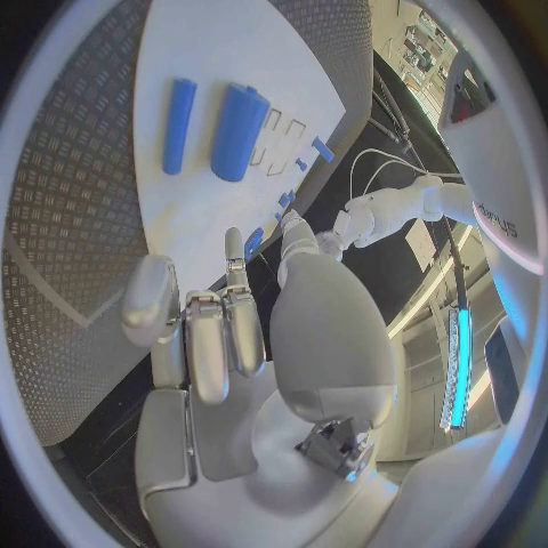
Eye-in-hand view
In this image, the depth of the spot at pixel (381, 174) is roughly 597 millimeters.
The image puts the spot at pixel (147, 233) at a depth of 114 millimeters.
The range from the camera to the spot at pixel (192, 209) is 146 millimeters.
